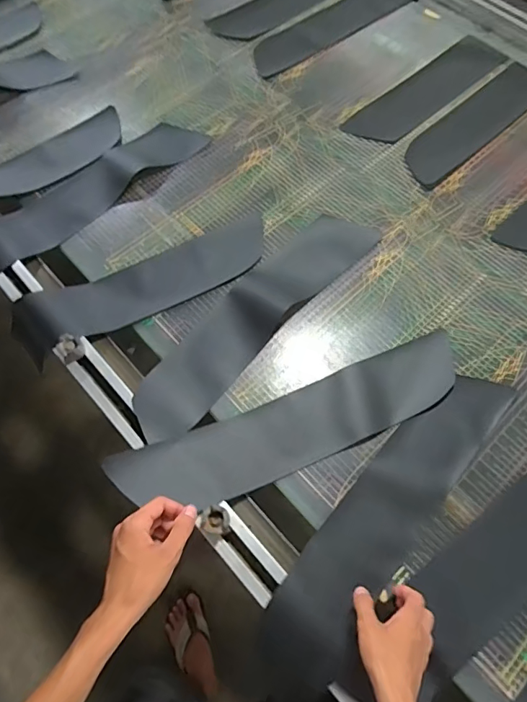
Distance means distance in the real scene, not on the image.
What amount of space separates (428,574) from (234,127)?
2.996 feet

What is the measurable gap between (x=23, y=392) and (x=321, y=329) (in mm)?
1207

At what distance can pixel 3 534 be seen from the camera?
1.343m

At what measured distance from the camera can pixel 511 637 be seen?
602 mm

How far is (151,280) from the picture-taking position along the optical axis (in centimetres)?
82.7

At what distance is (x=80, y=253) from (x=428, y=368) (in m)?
0.650

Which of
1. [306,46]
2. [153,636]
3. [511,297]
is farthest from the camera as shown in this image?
[153,636]

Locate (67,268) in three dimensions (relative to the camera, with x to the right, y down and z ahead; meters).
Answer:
(-0.354, -0.150, 0.821)

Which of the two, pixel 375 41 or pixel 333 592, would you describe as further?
pixel 375 41

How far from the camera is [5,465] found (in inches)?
52.90

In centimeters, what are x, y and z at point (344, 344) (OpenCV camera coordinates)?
(13.6, -1.2, 76.5)

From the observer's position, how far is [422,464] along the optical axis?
68.0cm

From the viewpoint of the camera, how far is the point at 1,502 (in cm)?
134.0

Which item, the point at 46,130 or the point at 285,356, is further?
the point at 46,130

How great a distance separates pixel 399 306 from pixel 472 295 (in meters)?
0.135

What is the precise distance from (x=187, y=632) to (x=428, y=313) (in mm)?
1036

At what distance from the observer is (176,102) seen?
3.335 ft

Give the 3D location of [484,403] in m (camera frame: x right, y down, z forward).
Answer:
(0.352, 0.083, 0.721)

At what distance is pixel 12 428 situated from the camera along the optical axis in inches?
53.74

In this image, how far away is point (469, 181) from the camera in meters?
0.911

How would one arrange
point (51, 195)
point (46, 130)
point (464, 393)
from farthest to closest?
point (46, 130) > point (51, 195) > point (464, 393)

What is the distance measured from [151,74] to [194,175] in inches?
13.79
